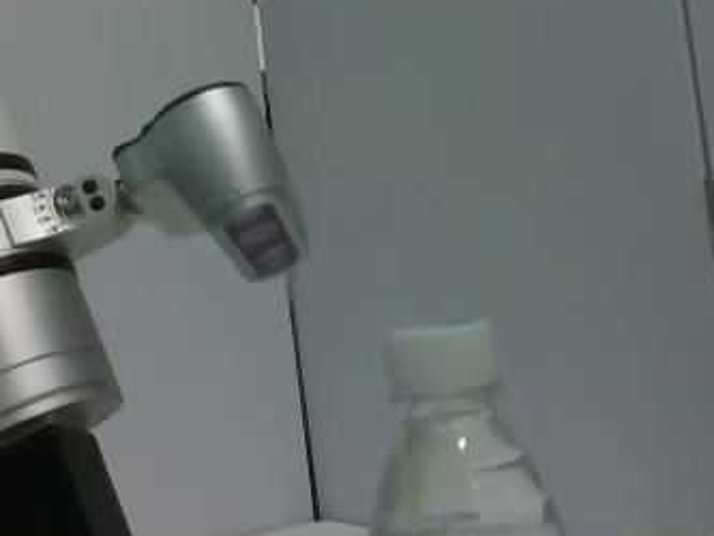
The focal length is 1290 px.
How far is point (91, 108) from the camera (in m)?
0.88
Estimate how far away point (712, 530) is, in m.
0.66
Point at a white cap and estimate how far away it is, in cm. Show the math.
Position in the image: (432, 359)
Edge pixels: (389, 366), (496, 354)
Span in the image = √((496 − 389)² + (366 − 354)²) = 108 px
Physical span ≈ 3.0 cm
Distance from the camera = focal length × physical span / span in the image = 1290 × 3.0 / 108 = 35.8 cm
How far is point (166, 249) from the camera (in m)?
0.90
